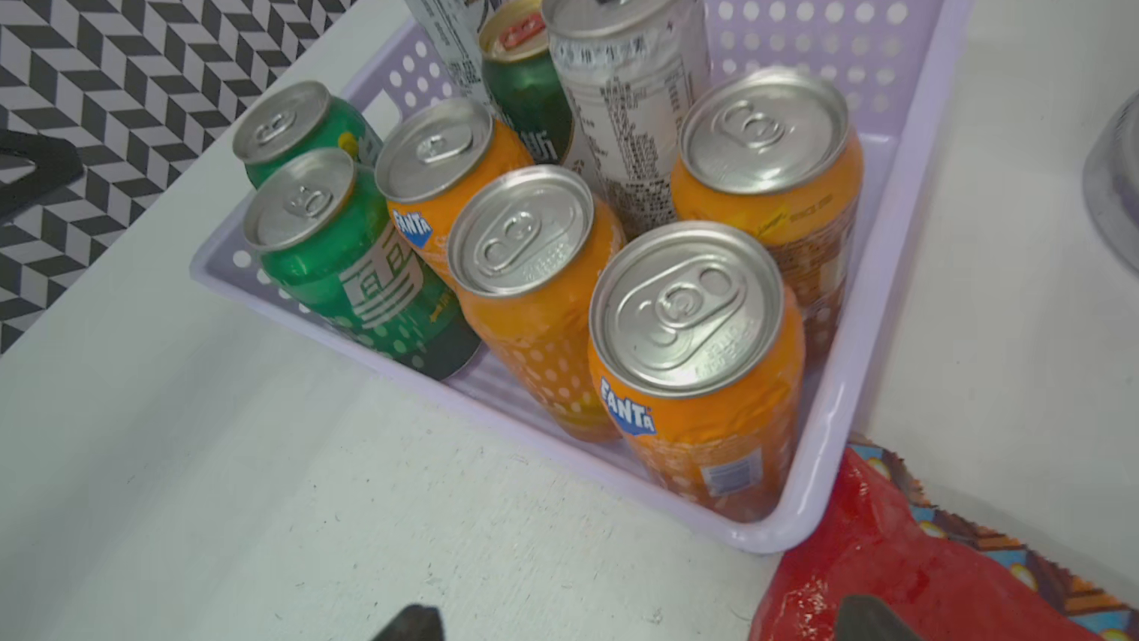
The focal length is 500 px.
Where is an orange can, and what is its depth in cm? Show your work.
Pixel: (697, 333)
Edges: (590, 356), (801, 380)
Size in pixels = sqrt((801 - 590)^2 + (380 - 356)^2) = 212 px
Actual size: about 6.0 cm
Depth = focal length * actual size / size in pixels = 500 * 6.0 / 212 = 14.2 cm
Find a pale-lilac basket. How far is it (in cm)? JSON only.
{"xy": [872, 32], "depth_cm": 25.2}
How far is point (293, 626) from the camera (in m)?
0.247
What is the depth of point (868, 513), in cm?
16.7
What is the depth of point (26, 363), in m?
0.400
